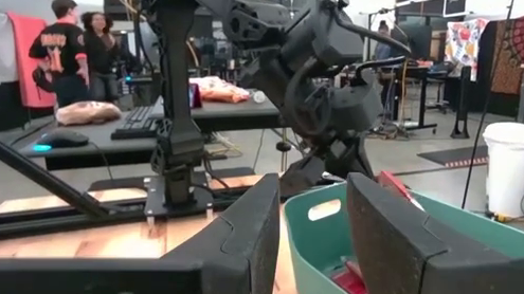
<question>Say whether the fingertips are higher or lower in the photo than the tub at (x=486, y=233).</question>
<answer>Higher.</answer>
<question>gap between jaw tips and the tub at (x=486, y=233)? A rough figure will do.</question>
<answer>About 361 mm.</answer>
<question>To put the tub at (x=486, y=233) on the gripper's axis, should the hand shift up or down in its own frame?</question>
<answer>Down.</answer>
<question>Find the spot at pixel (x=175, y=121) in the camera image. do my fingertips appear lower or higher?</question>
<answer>Lower.</answer>
